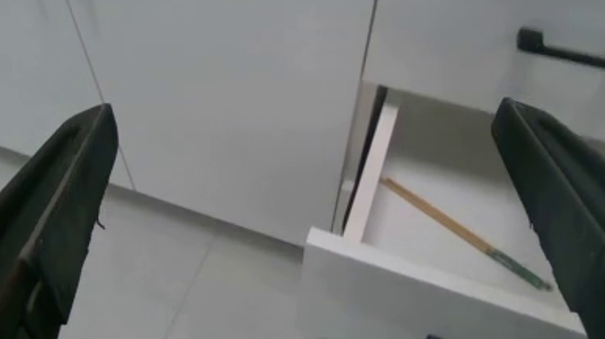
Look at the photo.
[request] Say the depth of the wooden chopstick at (469, 235).
[reply] About 25.8 inches
[request] Say the depth of the shut drawer at (577, 50).
[reply] About 17.9 inches
[request] Say the depth of the spot at (335, 333).
[reply] About 23.0 inches
[request] Say the depth of the spot at (272, 49).
[reply] About 21.8 inches
[request] Say the depth of the spot at (468, 46).
[reply] About 19.0 inches
